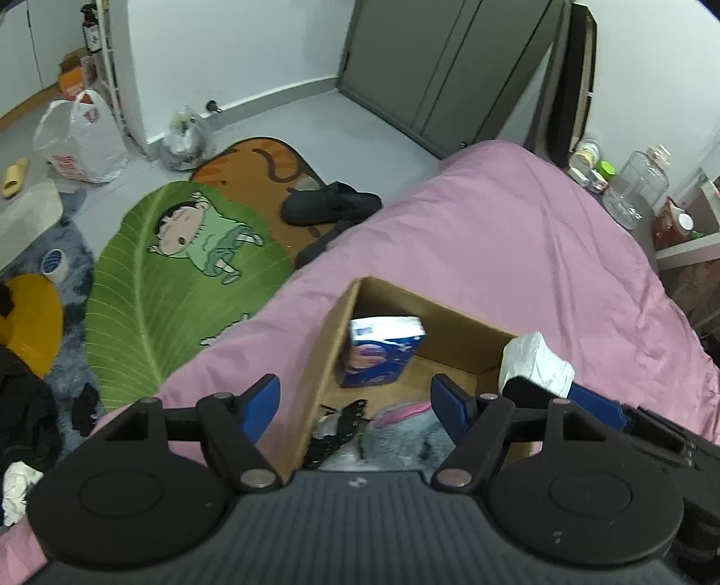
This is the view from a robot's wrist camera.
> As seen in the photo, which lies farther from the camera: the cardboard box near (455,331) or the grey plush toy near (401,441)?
cardboard box
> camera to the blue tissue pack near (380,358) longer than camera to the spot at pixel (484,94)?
no
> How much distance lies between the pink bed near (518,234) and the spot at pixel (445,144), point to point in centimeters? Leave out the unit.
95.4
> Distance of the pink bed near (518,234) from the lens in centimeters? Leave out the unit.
41.1
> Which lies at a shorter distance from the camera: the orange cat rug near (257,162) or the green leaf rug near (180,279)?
green leaf rug
